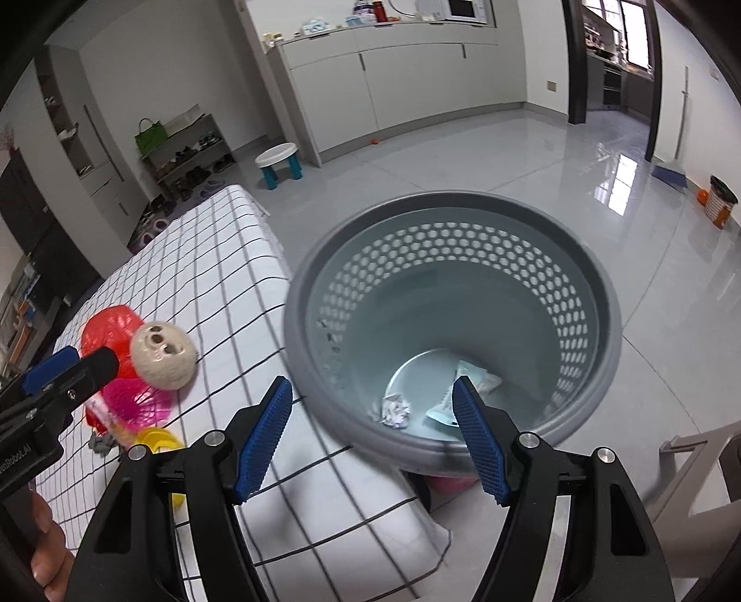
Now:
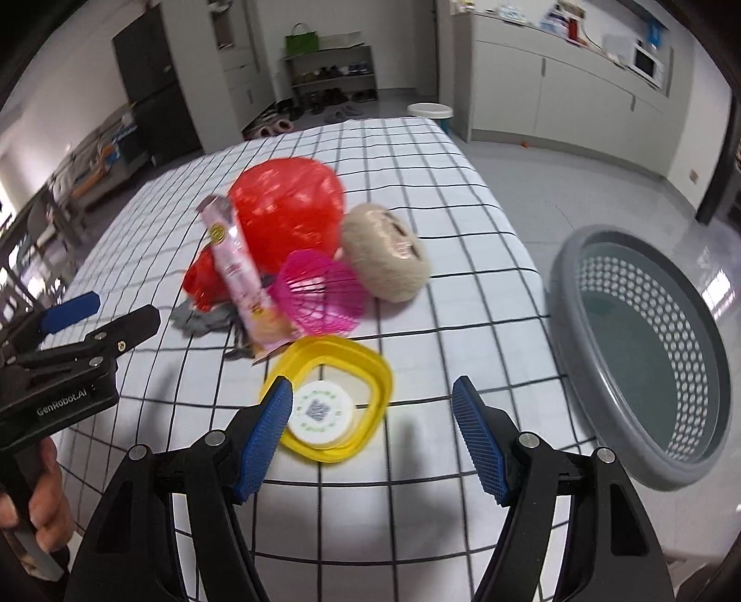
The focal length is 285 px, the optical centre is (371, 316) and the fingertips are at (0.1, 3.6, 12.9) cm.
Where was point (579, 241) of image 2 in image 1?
[313, 253]
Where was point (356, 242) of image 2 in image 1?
[134, 362]
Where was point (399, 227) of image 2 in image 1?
[160, 335]
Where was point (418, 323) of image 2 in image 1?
[198, 397]
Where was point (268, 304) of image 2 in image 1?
[117, 420]
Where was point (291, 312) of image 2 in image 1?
[137, 418]
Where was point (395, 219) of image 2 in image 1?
[157, 330]
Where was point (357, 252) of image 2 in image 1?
[136, 369]
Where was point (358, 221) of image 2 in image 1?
[133, 346]
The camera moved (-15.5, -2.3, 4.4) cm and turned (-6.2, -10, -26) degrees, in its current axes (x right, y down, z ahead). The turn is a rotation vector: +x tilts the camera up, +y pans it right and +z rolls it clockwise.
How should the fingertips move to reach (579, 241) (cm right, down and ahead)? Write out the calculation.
Match in image 1: (313, 253)
Lens distortion: too large to triangulate
Estimated depth ~ 19.3 cm
Right of the camera ~ 18.1 cm
Down from the camera ~ -6.6 cm
From the fingertips = (right, down, depth) - fingertips = (18.1, -6.6, 19.3) - (0.1, 3.6, 12.9) = (18.0, -10.2, 6.4) cm
Would the fingertips close on that exact spot? no
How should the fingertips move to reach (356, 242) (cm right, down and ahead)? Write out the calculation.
Match in image 1: (134, 362)
Lens distortion: too large to triangulate
Estimated depth ~ 16.8 cm
Right of the camera = (x - centre x) * depth / focal length = (356 - 371) * 16.8 / 285 = -0.9 cm
Down from the camera = (y - centre y) * depth / focal length = (242 - 316) * 16.8 / 285 = -4.4 cm
From the fingertips = (right, down, depth) - fingertips = (-0.9, -4.4, 16.8) - (0.1, 3.6, 12.9) = (-1.0, -8.0, 3.9) cm
Would the fingertips close on that exact spot? no
